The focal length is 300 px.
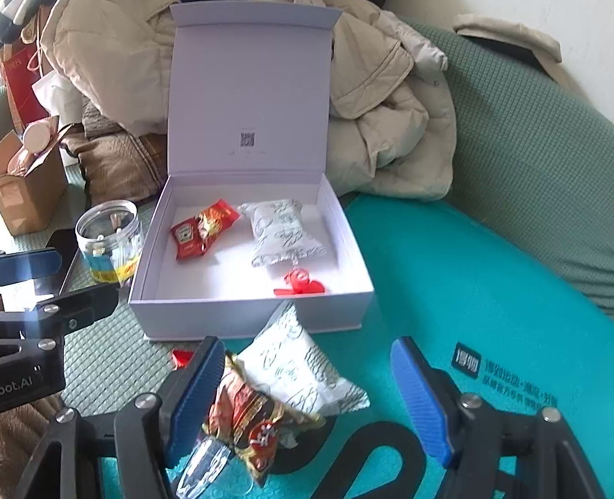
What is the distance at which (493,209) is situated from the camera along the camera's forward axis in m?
0.497

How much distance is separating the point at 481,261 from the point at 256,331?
363mm

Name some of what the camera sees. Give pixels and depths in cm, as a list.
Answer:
- brown snack wrapper [247, 421]: 17.9 cm
- teal mat [480, 314]: 34.4 cm

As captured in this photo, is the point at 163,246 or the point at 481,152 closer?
the point at 163,246

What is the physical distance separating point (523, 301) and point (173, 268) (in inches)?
19.68

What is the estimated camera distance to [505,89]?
0.384 metres

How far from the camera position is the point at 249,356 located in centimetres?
23.0

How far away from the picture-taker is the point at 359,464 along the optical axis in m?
0.205

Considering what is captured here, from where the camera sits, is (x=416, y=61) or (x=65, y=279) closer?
(x=65, y=279)

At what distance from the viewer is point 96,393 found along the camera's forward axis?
0.682ft

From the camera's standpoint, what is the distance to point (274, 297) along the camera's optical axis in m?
0.249

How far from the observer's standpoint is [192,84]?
34.2 centimetres

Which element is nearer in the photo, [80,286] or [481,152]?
[80,286]

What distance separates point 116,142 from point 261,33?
0.908 feet

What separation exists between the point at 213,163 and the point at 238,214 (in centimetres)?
8.7

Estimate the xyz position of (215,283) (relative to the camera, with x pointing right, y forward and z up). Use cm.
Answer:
(-10.3, 32.3, -3.7)

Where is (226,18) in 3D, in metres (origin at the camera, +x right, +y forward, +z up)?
(-0.109, 0.309, 0.318)

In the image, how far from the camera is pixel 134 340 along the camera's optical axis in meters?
0.259
